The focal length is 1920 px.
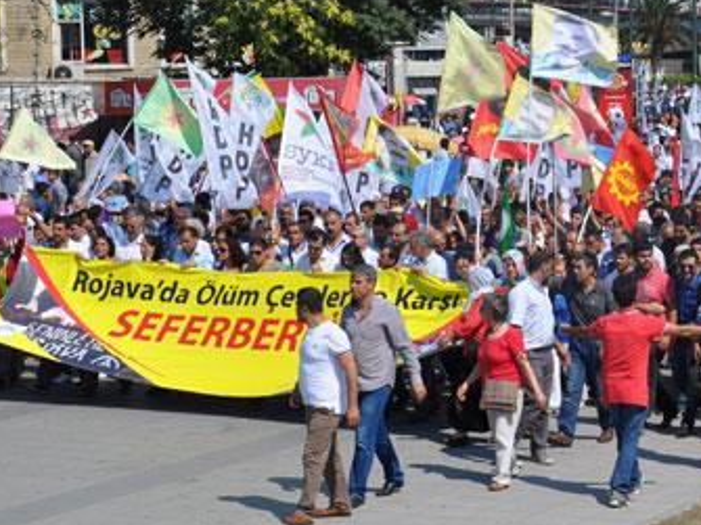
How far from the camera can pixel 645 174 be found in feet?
59.4

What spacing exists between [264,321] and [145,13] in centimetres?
2835

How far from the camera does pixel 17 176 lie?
27.6m

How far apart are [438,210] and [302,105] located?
13.5 ft

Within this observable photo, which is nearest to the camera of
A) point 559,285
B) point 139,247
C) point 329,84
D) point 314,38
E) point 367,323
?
point 367,323

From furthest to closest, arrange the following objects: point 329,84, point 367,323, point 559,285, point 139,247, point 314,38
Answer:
point 314,38 > point 329,84 > point 139,247 > point 559,285 > point 367,323

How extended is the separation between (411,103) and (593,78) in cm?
3121

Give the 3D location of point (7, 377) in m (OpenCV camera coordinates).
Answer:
(-3.09, 1.04, 17.59)

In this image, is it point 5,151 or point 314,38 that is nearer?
point 5,151

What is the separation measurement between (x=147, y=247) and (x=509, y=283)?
4.64 m

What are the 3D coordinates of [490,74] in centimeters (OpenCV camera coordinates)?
(129, -174, 1769)

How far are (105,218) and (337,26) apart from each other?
66.8 ft

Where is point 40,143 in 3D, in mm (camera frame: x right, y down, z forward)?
(-3025, -1169, 18999)

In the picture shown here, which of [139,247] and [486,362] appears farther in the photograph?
[139,247]

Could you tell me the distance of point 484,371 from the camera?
12.7 metres

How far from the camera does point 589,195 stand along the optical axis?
69.7 ft

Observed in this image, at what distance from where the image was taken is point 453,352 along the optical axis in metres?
15.0

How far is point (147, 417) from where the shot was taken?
629 inches

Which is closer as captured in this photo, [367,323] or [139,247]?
[367,323]

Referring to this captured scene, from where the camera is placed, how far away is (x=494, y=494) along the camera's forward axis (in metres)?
12.6

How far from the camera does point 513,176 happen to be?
75.0 feet

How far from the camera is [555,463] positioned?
13630 mm

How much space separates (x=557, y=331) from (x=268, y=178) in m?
5.86
